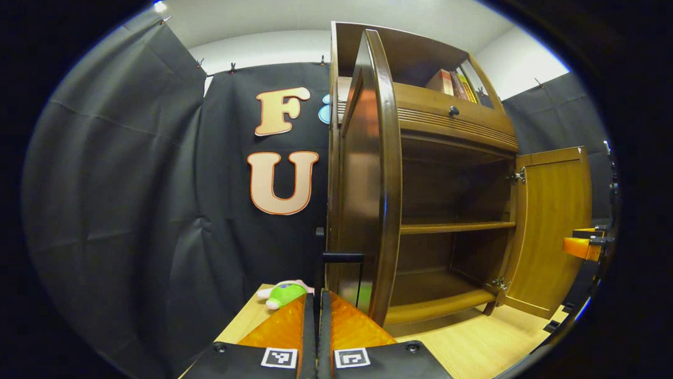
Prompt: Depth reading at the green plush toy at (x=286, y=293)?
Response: ~54.9 centimetres

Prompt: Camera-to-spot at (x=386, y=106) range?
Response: ~13.9 centimetres

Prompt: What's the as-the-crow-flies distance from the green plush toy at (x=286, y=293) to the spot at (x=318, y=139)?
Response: ~74.1 centimetres

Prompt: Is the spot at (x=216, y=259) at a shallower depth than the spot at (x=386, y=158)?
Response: No

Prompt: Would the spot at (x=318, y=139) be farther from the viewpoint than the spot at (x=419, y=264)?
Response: Yes

